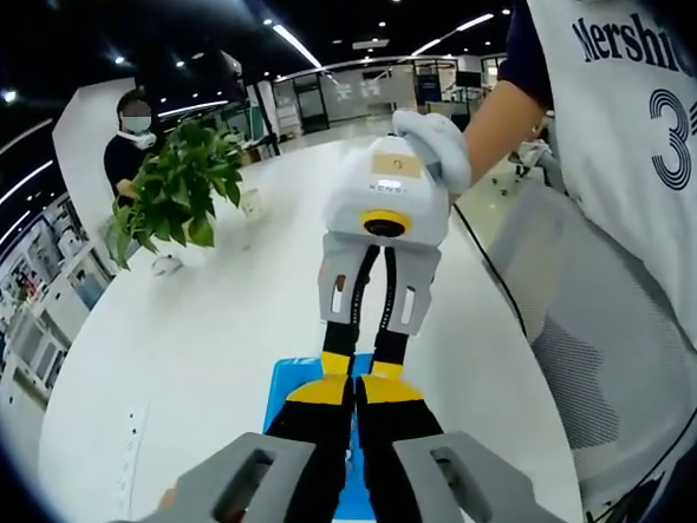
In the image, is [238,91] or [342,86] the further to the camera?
[342,86]

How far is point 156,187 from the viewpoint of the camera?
0.392m

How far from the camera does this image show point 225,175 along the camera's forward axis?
467 millimetres

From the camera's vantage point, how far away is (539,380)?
0.204 meters

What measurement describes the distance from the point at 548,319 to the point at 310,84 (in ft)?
21.471

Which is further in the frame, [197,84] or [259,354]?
[197,84]

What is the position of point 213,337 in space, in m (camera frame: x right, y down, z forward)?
(-0.230, 0.128, 0.365)

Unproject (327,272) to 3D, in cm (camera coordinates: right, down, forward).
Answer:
(-1.5, 0.8, 17.9)

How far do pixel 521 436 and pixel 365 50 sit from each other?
261.32 inches

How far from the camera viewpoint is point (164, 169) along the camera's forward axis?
41.0 cm

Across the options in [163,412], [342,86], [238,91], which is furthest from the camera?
[342,86]

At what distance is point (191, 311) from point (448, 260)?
50.4cm

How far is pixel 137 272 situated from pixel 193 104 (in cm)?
534.0

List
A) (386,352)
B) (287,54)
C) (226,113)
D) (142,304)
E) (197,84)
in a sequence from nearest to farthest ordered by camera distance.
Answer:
(386,352) → (142,304) → (197,84) → (287,54) → (226,113)

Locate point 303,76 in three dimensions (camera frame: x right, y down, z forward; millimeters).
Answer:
(-1119, -4522, 4773)

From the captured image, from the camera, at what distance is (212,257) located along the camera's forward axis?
0.587 m

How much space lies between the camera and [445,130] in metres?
0.118

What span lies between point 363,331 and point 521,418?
9.30 inches

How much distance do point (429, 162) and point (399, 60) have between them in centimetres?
661.1

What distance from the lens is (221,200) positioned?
1.010m

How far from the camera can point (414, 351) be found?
28.8 centimetres

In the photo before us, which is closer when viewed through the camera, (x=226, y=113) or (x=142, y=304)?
(x=142, y=304)

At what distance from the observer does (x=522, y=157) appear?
1715 millimetres
